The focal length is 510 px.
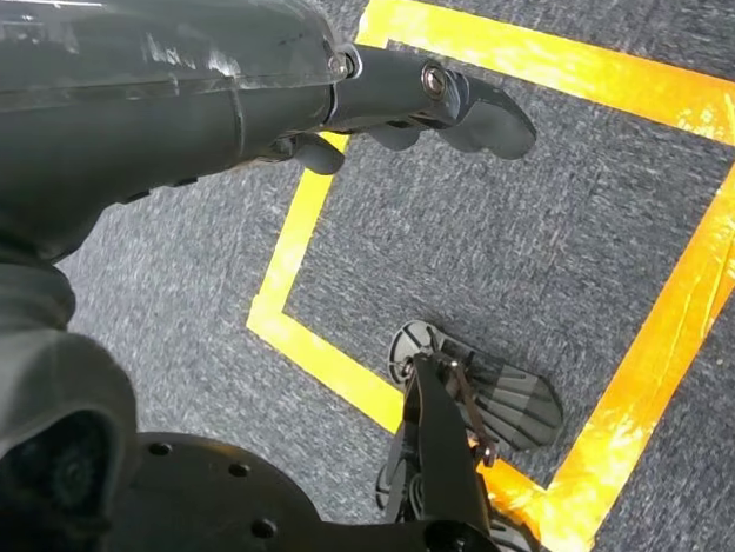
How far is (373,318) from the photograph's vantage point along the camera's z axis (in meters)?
0.986

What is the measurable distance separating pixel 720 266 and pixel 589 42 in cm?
39.4

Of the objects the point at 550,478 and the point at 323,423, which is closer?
the point at 550,478

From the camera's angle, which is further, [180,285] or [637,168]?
[180,285]

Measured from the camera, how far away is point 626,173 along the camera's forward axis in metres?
0.744

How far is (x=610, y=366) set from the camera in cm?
75.7

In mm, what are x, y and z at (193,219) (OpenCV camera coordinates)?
(-424, -138, 1274)

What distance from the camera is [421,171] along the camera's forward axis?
926 mm

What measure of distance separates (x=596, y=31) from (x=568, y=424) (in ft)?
2.038

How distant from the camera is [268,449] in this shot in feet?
3.845

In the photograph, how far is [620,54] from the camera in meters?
0.748

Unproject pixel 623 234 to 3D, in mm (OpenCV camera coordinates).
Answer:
(391, -63, 745)

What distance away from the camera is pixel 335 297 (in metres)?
1.030

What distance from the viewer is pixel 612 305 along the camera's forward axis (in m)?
0.755

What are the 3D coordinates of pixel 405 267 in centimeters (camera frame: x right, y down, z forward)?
(7.2, -1.5, 94.6)

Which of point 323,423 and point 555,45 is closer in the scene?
point 555,45

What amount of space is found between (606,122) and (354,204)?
1.550 ft

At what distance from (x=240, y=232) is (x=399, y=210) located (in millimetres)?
433

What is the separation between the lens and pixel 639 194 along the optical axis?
0.734m

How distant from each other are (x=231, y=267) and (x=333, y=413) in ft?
1.380

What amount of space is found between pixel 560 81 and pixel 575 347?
428 mm
